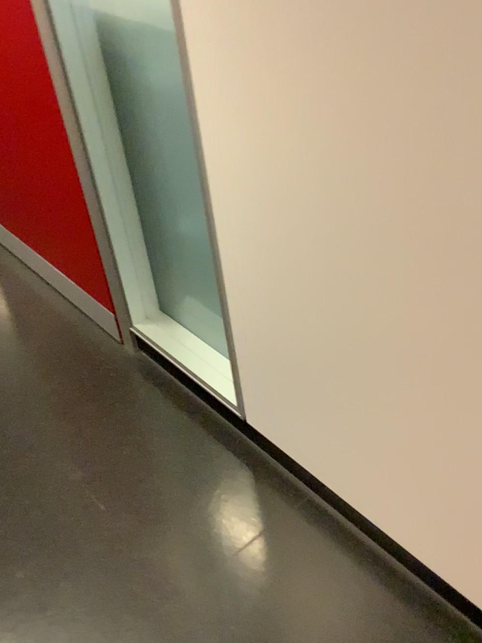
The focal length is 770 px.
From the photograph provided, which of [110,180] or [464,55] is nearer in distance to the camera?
[464,55]

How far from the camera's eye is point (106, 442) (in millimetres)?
1788

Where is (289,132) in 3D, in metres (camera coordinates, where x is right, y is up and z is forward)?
(0.07, 0.26, 1.07)

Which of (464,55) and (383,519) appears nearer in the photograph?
(464,55)

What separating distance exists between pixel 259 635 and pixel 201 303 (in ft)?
2.47

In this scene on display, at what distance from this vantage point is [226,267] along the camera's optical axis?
1427 mm

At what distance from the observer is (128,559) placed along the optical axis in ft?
5.00

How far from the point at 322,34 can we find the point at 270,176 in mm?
263

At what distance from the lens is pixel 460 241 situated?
91 centimetres

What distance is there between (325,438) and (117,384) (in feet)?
2.30

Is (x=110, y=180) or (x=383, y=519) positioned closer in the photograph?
(x=383, y=519)

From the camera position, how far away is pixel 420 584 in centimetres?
139

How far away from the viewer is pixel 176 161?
1.60 meters

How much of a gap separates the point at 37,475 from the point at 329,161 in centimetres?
107

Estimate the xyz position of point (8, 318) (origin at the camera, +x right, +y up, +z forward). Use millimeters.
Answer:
(-677, 8, 2227)

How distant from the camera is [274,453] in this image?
165 cm

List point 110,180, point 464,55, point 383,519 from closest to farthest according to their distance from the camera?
point 464,55
point 383,519
point 110,180

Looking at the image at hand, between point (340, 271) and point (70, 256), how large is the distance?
119 centimetres

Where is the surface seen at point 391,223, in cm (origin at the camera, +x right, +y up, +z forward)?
(19, 12, 99)

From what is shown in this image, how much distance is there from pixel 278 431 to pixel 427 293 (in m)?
0.65

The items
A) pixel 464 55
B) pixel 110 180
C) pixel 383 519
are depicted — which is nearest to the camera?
pixel 464 55

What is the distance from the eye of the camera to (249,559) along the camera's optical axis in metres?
1.50

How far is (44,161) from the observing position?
1920 mm
